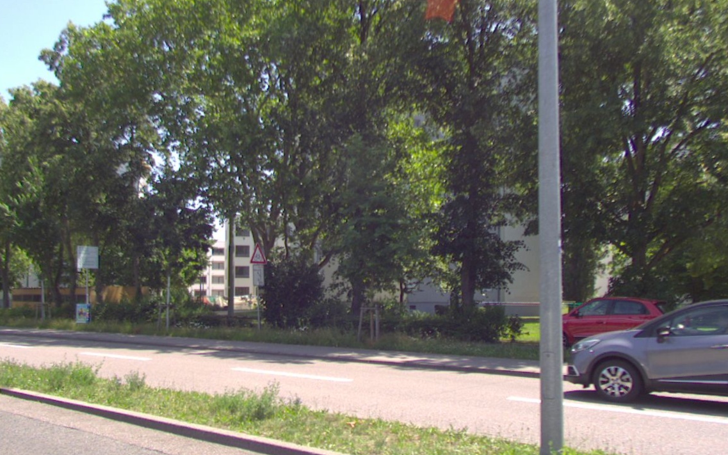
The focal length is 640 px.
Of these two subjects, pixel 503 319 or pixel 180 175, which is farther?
pixel 180 175

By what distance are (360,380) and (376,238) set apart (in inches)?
356

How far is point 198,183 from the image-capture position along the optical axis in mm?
28428

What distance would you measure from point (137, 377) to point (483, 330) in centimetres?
1339

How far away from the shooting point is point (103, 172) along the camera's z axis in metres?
31.8

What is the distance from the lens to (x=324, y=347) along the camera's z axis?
60.5 ft

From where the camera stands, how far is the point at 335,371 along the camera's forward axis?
12.7m

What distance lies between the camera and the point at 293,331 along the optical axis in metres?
21.4

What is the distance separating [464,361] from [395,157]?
33.8ft

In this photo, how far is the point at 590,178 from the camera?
2028 centimetres

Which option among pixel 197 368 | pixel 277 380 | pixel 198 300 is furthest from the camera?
pixel 198 300

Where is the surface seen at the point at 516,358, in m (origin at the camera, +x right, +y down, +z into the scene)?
(3.57, 3.03, 15.27)

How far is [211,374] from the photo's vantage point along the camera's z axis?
11.4 meters

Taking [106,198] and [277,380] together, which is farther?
[106,198]

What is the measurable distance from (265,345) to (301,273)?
7551mm

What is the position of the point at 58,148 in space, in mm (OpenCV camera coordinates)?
(-17230, -4392, 35155)

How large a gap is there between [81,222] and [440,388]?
33.2 meters

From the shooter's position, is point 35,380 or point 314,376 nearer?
point 35,380

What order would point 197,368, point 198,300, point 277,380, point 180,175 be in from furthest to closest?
point 198,300
point 180,175
point 197,368
point 277,380

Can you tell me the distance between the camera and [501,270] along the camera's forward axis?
22435 millimetres

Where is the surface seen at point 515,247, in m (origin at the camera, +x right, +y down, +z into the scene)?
(5.27, 0.72, 22.99)

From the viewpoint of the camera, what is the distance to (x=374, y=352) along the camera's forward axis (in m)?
16.7

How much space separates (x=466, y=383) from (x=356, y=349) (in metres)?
6.91
